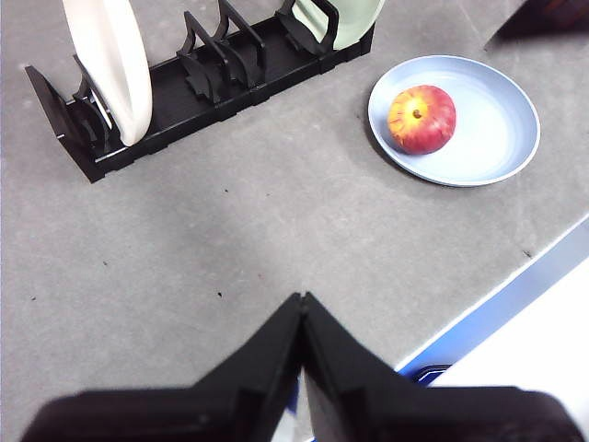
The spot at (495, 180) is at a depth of 45.6 centimeters.
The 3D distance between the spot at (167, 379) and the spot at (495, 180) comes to 38.9 centimeters.
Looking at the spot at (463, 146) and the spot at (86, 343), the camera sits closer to the spot at (86, 343).
